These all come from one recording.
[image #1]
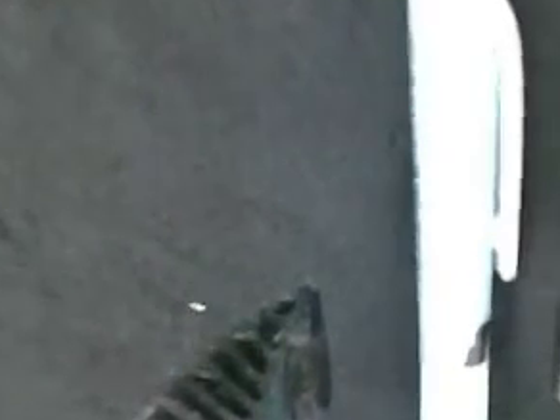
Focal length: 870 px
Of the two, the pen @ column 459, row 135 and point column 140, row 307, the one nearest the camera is the pen @ column 459, row 135.
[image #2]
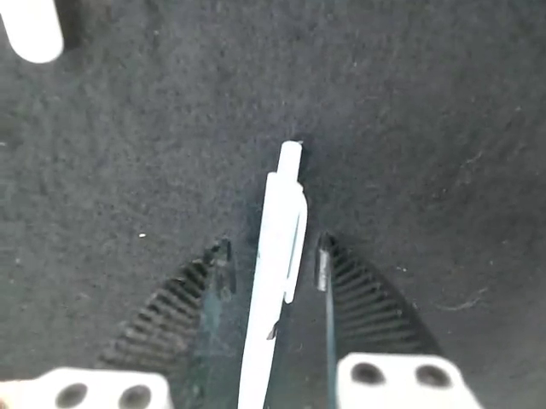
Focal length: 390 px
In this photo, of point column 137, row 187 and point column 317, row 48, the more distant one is point column 137, row 187.
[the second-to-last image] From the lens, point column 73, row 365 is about 6.4 inches away.
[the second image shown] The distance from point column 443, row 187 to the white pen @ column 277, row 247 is 2.2 inches.
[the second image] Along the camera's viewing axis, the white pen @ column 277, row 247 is 4.9 inches out.
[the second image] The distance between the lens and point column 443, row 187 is 4.7 inches.
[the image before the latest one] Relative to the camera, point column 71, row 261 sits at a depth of 5.9 inches.
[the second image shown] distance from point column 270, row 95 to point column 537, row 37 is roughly 2.8 inches
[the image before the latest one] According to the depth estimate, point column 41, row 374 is 6.5 inches from the camera.
